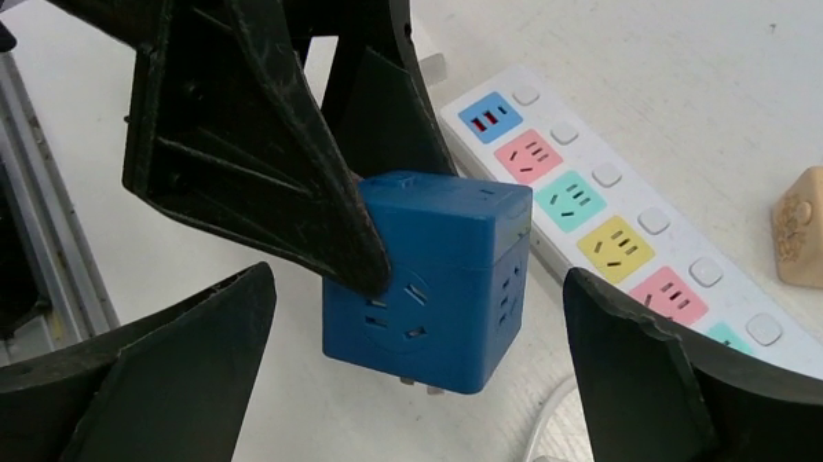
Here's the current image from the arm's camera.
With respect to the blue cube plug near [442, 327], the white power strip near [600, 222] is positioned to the right in the frame.
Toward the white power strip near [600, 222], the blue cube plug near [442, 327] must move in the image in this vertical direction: up.
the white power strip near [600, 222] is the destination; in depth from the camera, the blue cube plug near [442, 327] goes farther
